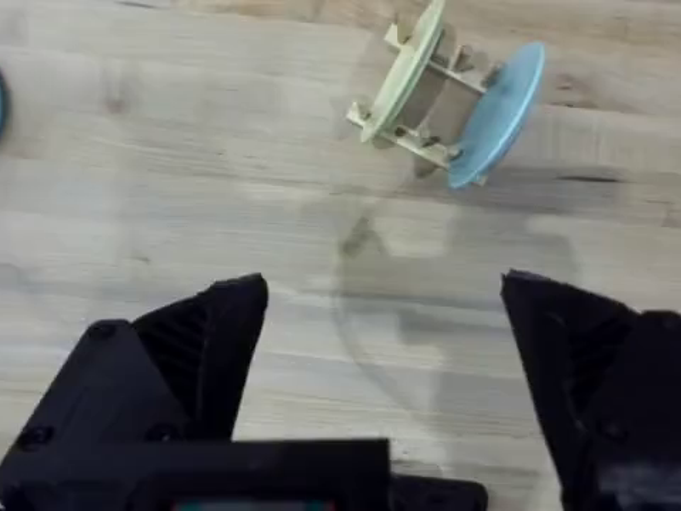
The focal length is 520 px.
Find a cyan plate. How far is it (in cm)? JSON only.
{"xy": [493, 128], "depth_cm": 35.0}
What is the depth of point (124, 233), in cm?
44.5
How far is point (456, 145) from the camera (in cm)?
39.7
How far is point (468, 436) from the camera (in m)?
0.459
